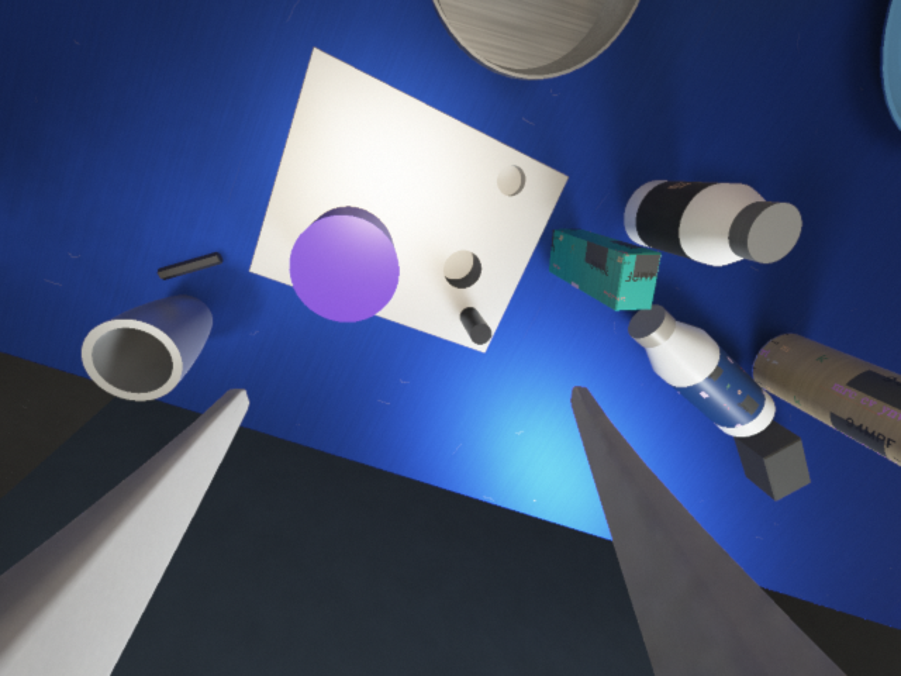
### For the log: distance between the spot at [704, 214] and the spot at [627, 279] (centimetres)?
6

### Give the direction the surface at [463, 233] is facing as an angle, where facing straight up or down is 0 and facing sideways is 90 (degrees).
0

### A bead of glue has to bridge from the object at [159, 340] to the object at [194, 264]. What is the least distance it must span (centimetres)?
1

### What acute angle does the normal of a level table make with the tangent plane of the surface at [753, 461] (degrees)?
0

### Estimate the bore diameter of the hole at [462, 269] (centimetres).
2

